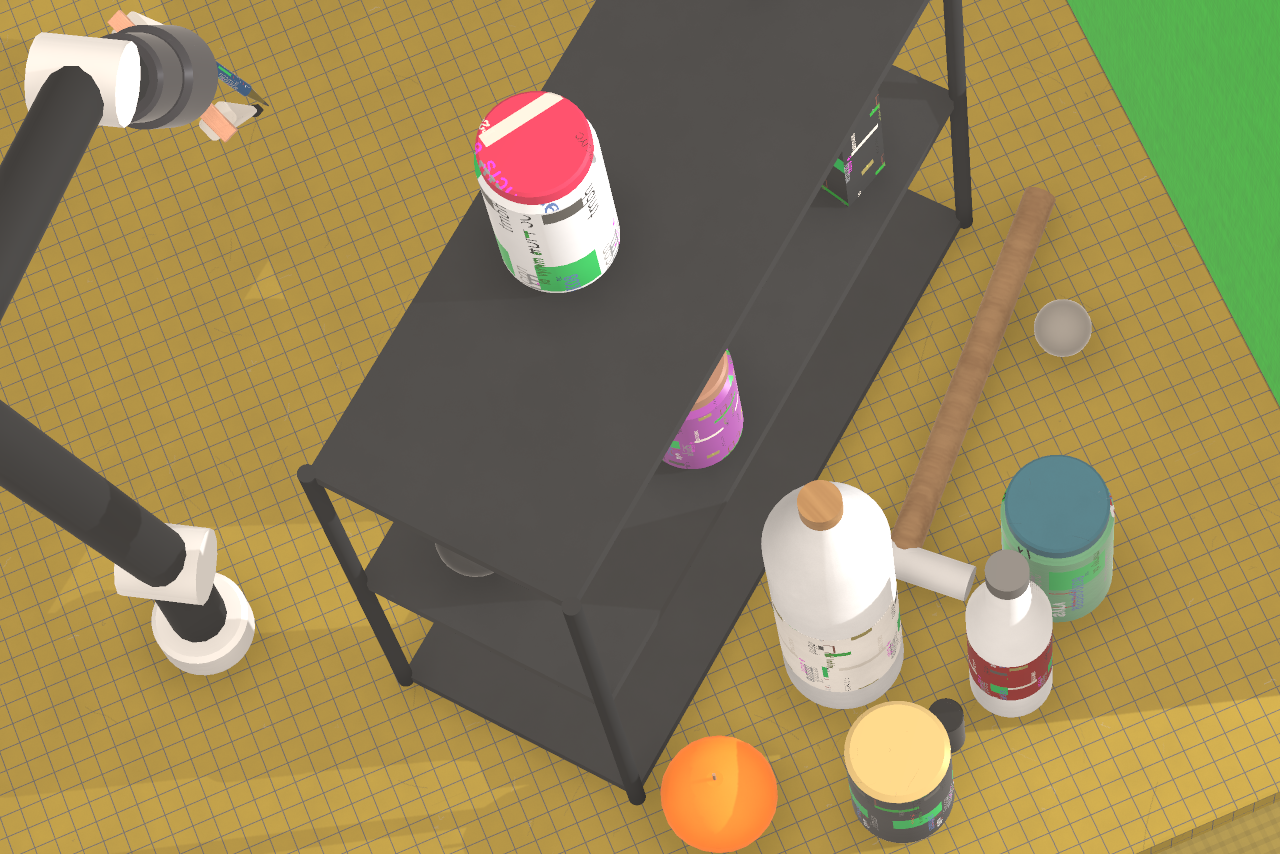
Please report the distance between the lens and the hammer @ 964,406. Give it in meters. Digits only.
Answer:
2.96
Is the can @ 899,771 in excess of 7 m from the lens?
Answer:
no
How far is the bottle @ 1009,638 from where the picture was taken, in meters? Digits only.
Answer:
2.75
